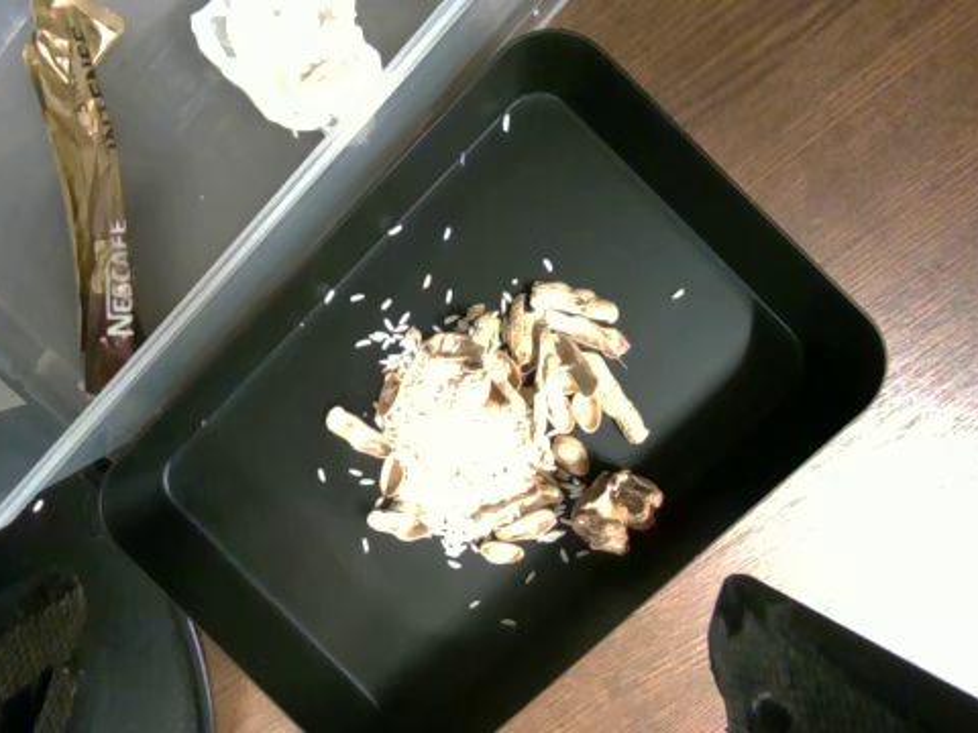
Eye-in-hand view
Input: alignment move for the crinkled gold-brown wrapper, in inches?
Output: left: 5.4 inches, up: 2.4 inches
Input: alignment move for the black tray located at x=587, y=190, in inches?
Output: right: 3.2 inches, up: 0.9 inches
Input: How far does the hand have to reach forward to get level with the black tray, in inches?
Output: 8.4 inches
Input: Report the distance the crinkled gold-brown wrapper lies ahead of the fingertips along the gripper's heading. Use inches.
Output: 8.8 inches
